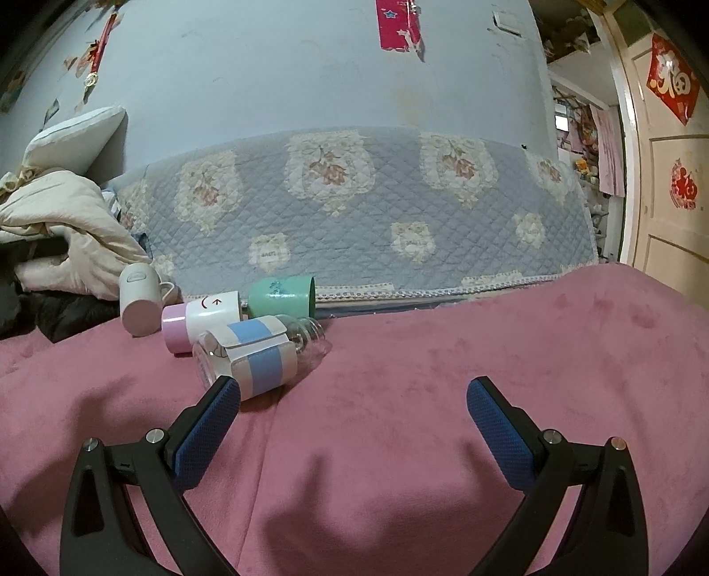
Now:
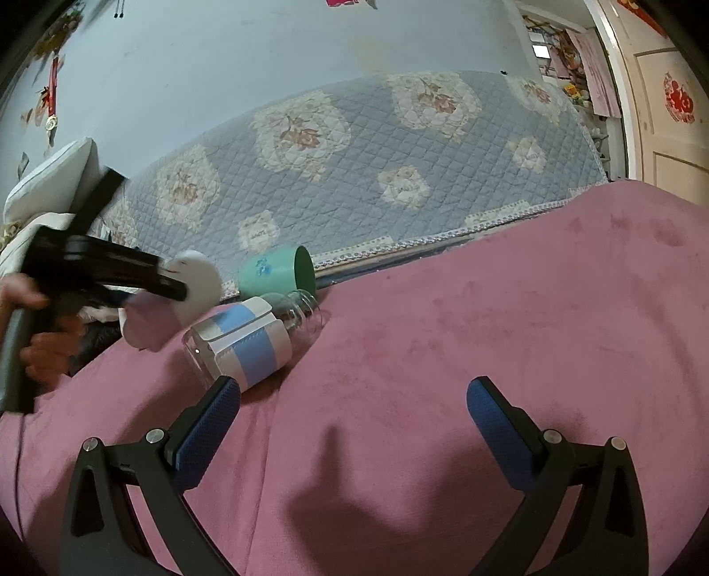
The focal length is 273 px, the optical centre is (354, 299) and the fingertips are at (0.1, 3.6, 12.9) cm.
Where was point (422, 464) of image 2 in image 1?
[417, 481]
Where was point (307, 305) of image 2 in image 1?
[314, 332]
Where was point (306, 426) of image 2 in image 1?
[307, 440]
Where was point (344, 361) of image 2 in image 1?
[348, 388]
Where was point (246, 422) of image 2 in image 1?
[243, 429]
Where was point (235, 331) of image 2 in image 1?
[252, 344]
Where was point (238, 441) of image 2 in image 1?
[234, 445]
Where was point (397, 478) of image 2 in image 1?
[395, 491]
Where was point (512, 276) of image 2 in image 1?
[498, 339]
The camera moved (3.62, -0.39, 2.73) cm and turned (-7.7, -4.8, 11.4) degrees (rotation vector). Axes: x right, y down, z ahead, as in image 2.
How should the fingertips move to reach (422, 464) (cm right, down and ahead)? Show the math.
Same point in image 1: (417, 481)
Lens distortion: too large to triangulate
Depth ~ 12.3 cm
Right of the camera ~ 3.6 cm
Down from the camera ~ 8.8 cm
Offset = (right, down, depth) - fingertips = (3.6, 8.8, 12.3) - (0.1, 3.6, 12.9) = (3.5, 5.2, -0.6) cm
Would the fingertips close on that exact spot? no
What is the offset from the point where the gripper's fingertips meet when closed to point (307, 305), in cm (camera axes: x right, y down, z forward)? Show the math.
Same point in image 1: (314, 332)
Lens distortion: small
Corrected for the turn = (314, 332) rotated by (7.7, 4.8, -11.4) degrees = (341, 300)
Parallax in x = 341 - 307 = 34 px
Pixels from centre = 341 - 354 = -13 px
Depth = (focal length * move right - pixels from centre * move ahead) / parallax = (273 * 3.62 - (-13) * 2.73) / 34 = (988.26 - (-35.49)) / 34 = 1023.75 / 34 = 30.1 cm
Right of the camera = (x - centre x) * depth / focal length = (307 - 354) * 30.1 / 273 = -5.2 cm
Down from the camera = (y - centre y) * depth / focal length = (305 - 299) * 30.1 / 273 = 0.7 cm
Offset = (right, down, depth) - fingertips = (-5.2, 0.7, 30.1) - (0.1, 3.6, 12.9) = (-5.3, -2.9, 17.2) cm
Would the fingertips close on that exact spot? no
